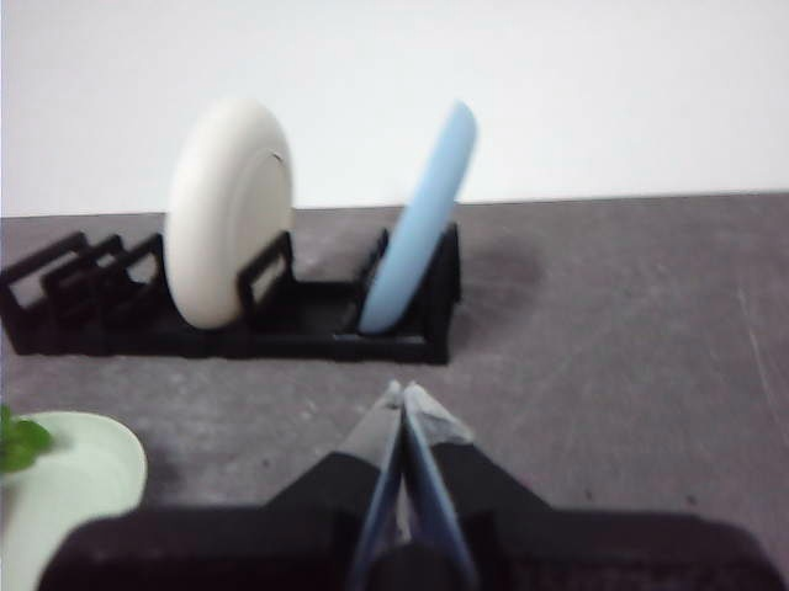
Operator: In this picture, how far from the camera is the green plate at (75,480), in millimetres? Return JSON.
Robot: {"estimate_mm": 359}
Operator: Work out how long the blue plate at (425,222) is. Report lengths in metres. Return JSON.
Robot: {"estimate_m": 0.176}
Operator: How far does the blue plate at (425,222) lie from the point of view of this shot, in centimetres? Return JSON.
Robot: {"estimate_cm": 35.9}
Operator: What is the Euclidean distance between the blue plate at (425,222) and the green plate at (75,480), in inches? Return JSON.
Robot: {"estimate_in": 11.0}
